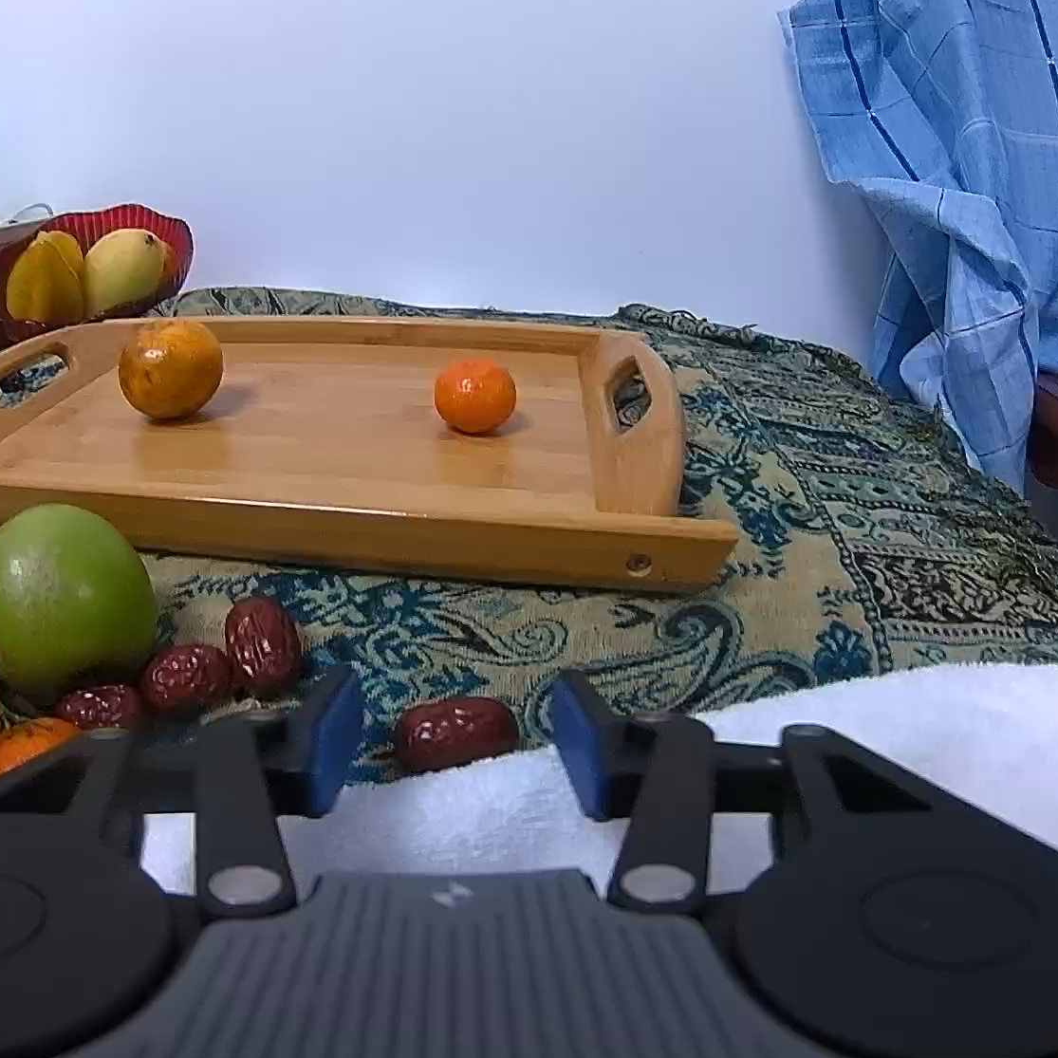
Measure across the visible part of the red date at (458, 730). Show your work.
Actual span: about 3.1 cm
Edges: (395, 744), (515, 719)
Span in pixels = sqrt((515 - 395)^2 + (744 - 719)^2) = 123 px
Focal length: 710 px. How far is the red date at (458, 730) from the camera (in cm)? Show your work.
Distance from the camera = focal length * actual span / span in pixels = 710 * 3.1 / 123 = 17.9 cm
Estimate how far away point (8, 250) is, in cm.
58.7
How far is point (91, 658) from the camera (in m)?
0.171
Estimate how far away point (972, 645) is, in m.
0.205
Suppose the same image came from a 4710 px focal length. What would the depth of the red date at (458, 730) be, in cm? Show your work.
Distance from the camera = focal length * actual span / span in pixels = 4710 * 3.1 / 123 = 118.7 cm
